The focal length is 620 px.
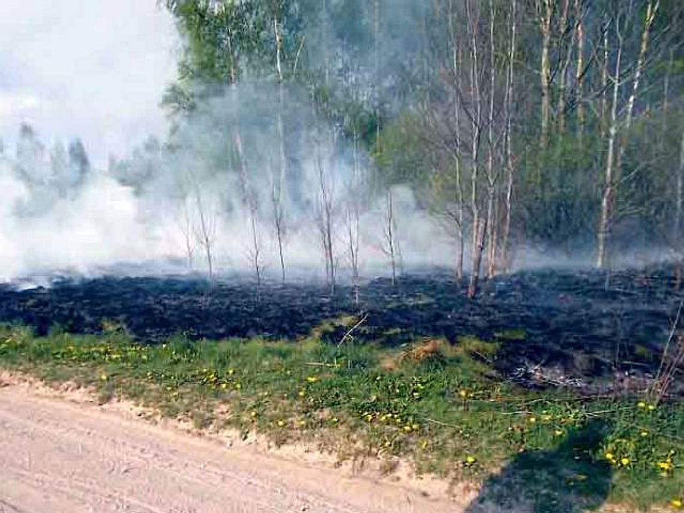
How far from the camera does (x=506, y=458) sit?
20.2ft

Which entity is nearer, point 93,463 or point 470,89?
point 93,463

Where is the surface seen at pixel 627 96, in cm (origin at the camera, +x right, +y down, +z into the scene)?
(891, -501, 1952)

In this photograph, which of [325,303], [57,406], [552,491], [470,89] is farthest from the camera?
[470,89]

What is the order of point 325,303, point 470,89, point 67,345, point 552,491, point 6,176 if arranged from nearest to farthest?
point 552,491, point 67,345, point 325,303, point 470,89, point 6,176

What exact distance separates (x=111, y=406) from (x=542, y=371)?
5760mm

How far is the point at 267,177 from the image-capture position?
79.1ft

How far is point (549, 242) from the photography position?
19.2m

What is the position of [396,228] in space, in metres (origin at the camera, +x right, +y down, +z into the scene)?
(1.80, -0.92, 20.75)

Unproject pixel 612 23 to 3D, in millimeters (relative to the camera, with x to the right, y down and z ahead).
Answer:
(8270, -7122, 19109)

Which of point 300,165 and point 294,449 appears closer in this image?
point 294,449

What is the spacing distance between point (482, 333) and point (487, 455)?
4564mm

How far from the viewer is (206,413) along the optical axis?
7.45 m

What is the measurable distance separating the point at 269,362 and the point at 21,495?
12.2 feet

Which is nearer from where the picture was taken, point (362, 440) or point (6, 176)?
point (362, 440)

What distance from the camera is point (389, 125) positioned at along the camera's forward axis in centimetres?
2262

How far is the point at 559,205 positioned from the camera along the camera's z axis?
1855 cm

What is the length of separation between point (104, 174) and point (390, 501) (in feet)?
75.3

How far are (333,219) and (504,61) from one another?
8054 millimetres

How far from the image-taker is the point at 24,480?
20.7ft

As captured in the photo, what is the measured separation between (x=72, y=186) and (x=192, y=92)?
598cm

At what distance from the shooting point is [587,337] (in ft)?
33.7

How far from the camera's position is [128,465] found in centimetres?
652
